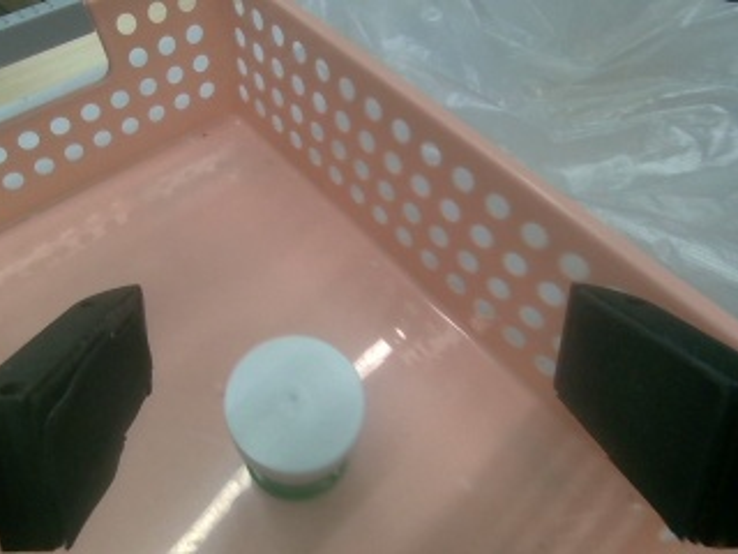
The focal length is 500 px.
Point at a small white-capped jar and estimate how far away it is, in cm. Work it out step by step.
Pixel: (296, 416)
Edges: (235, 445), (361, 382)
Size in pixels = √((361 - 235)² + (445 - 382)²) = 141 px
Physical size ≈ 4.0 cm
Depth = focal length · physical size / size in pixels = 500 · 4.0 / 141 = 14.2 cm
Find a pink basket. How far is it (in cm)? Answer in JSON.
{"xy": [460, 218], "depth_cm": 18.2}
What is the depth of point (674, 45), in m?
0.314
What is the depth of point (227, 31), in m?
0.244
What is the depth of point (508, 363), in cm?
20.1
